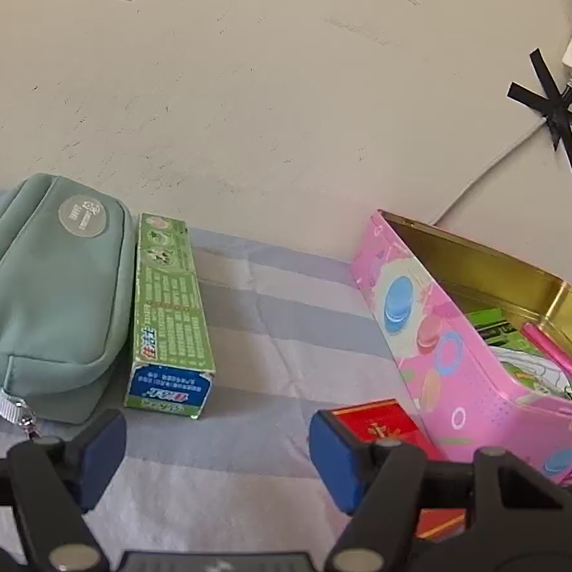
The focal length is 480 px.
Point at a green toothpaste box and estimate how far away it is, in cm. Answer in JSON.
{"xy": [172, 359], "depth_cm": 23.1}
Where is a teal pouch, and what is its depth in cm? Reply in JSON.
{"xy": [33, 304], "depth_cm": 21.5}
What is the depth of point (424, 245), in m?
0.49
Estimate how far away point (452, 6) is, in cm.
37.1
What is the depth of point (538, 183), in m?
0.48
